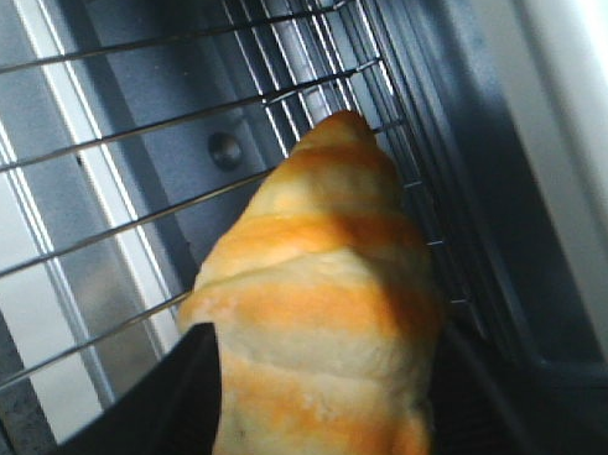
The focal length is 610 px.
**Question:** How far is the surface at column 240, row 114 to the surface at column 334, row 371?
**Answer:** 15.5 cm.

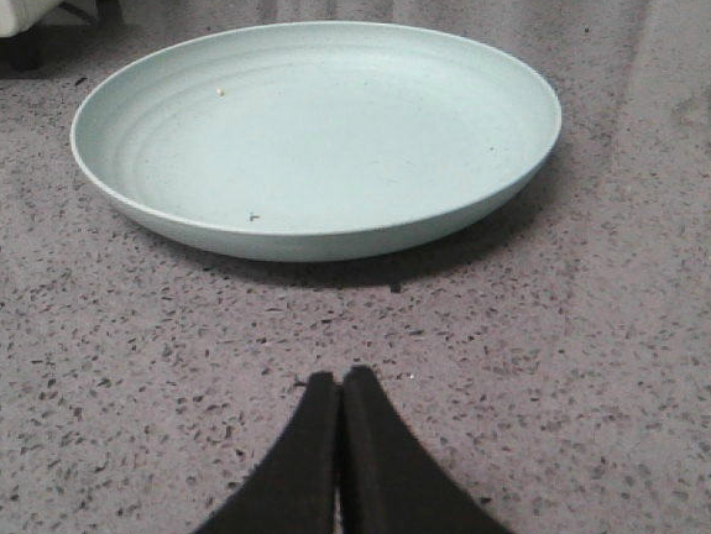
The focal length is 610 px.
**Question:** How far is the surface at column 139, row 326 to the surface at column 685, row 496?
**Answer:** 15.5 cm.

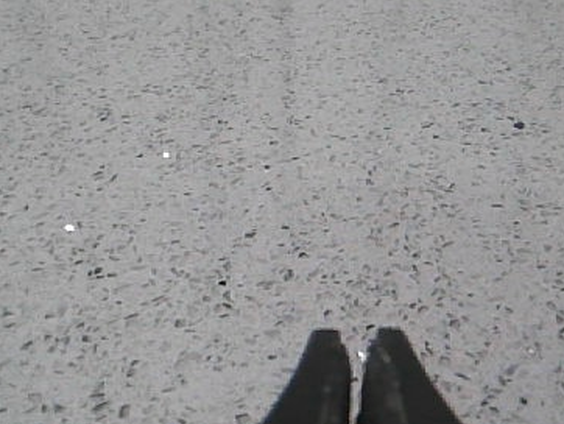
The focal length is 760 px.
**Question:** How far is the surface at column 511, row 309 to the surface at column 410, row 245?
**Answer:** 3.4 cm.

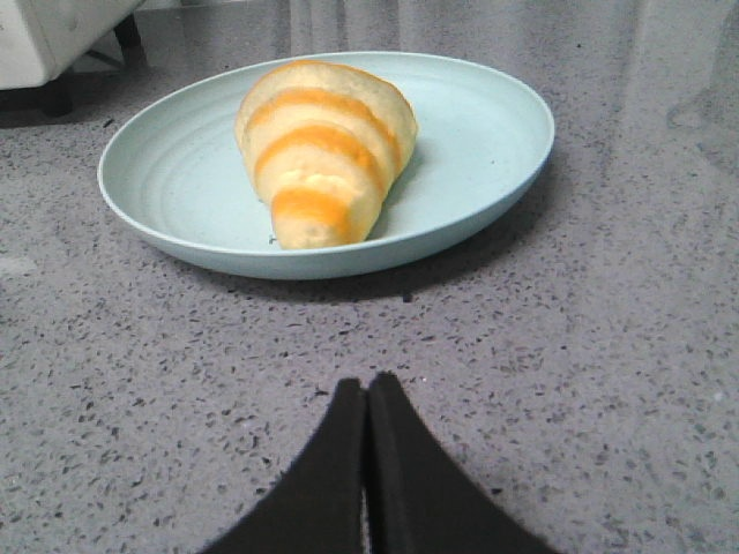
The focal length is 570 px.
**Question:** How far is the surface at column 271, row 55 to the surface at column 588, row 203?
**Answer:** 28.6 cm.

